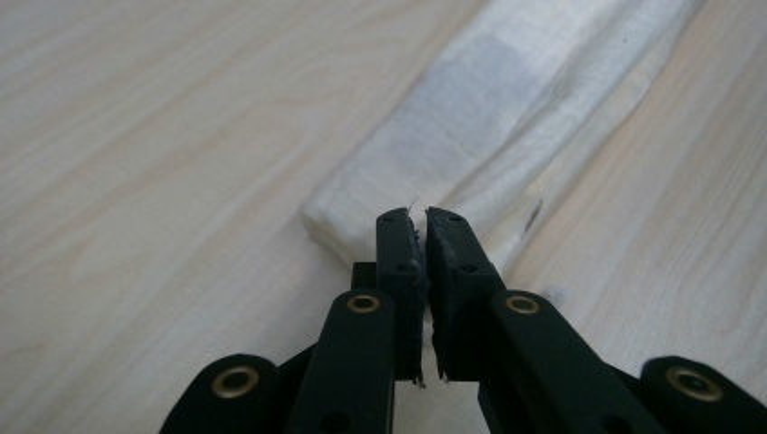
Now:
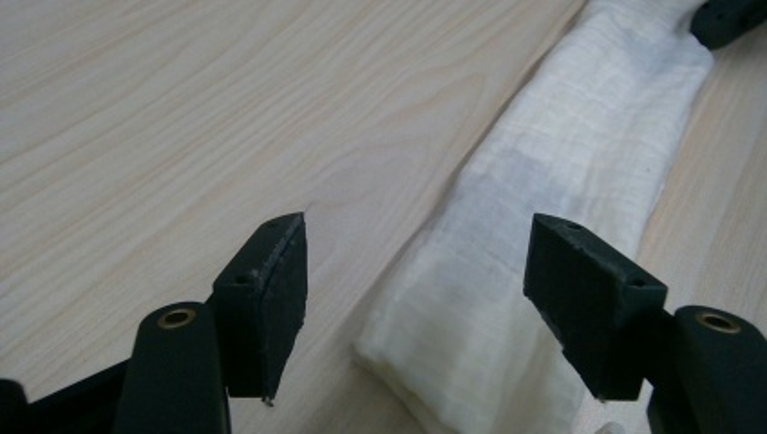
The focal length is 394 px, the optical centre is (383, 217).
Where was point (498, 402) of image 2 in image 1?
hidden
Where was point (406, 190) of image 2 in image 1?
[371, 72]
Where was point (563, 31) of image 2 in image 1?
out of view
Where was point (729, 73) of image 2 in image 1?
out of view
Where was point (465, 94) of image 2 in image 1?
out of view
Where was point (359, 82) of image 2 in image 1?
out of view
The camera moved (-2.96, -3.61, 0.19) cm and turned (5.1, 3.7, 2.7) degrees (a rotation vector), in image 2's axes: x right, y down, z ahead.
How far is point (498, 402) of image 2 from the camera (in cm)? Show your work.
Match in image 1: hidden, so can't triangulate
Estimated depth ≈ 13.6 cm
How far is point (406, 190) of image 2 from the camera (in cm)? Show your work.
Match in image 1: (371, 72)
Lens distortion: small
Without the rotation = (371, 72) rotated by (-5.1, -3.7, -2.7) degrees = (340, 111)
Disparity in y = 111 - 190 = -79 px
Pixels from centre = 111 - 217 = -106 px
Depth = (focal length * move down - pixels from centre * move ahead) / disparity = (394 * (-3.61) - (-106) * 0.19) / (-79) = (-1422.34 - (-20.14)) / (-79) = -1402.2 / (-79) = 17.7 cm
